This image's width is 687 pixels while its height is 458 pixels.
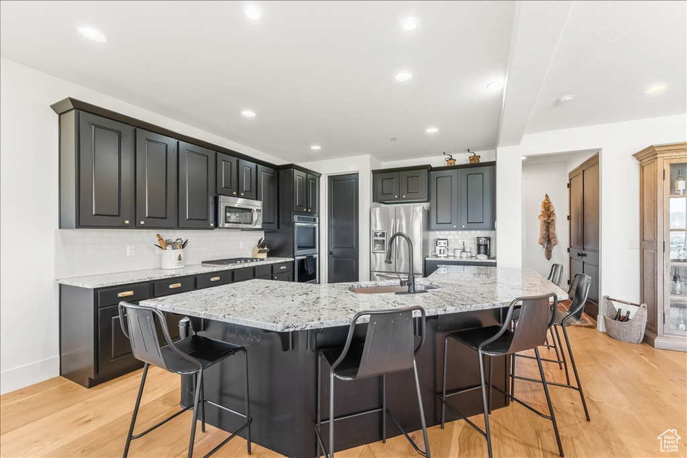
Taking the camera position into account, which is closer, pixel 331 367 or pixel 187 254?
pixel 331 367

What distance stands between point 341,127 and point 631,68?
8.98 ft

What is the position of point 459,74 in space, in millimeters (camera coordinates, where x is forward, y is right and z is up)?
(2527, 973, 1290)

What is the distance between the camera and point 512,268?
3.51m

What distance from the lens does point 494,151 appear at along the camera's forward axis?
4.94 metres

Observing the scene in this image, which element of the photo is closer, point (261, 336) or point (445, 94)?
point (261, 336)

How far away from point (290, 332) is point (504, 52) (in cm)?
241

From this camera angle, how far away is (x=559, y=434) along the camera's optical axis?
190cm

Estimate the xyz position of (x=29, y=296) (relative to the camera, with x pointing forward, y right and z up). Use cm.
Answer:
(252, -262, -57)

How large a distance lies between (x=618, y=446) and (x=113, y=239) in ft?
14.2

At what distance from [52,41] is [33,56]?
1.27 ft

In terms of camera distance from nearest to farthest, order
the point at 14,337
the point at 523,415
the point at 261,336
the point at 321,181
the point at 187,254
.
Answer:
the point at 261,336, the point at 523,415, the point at 14,337, the point at 187,254, the point at 321,181

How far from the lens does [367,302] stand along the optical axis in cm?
172

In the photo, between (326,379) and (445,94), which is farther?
(445,94)

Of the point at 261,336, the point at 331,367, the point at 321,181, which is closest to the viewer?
the point at 331,367

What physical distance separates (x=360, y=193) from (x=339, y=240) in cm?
94

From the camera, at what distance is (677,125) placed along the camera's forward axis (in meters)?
3.45

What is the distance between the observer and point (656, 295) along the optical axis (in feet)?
10.8

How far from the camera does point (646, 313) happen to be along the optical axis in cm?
337

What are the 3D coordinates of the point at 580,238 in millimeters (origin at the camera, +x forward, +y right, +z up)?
(4887, 3835, -152)

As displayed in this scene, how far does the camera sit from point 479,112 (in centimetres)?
334

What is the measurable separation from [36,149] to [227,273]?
79.8 inches

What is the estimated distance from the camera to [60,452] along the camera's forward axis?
1.75m
